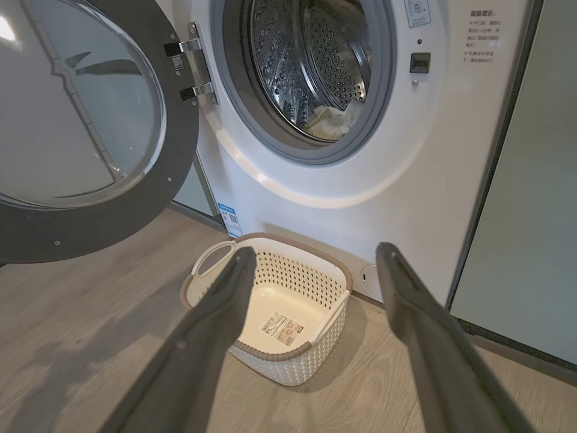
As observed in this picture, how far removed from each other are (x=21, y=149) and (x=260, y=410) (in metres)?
0.531

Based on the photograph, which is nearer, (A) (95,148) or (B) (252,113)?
(A) (95,148)

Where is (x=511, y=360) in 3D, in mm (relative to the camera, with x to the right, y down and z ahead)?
(395, 257, 474)

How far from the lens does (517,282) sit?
0.375m

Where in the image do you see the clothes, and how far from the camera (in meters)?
(330, 123), 0.646 meters

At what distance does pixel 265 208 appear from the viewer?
670 millimetres

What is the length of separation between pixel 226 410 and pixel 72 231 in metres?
0.387

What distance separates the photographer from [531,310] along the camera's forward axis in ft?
1.263

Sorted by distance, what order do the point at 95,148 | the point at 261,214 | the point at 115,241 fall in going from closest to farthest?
the point at 95,148 < the point at 115,241 < the point at 261,214

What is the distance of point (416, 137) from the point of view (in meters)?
0.368

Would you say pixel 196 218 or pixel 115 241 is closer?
pixel 115 241

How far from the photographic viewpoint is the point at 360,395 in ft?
1.608

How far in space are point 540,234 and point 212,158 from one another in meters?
0.624

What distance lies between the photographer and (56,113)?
16.93 inches

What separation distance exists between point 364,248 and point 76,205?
0.477 meters

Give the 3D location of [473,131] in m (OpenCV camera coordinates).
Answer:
(0.207, -0.096, 0.308)

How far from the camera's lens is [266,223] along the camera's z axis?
70.5 centimetres

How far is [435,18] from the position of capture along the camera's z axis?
28.5cm
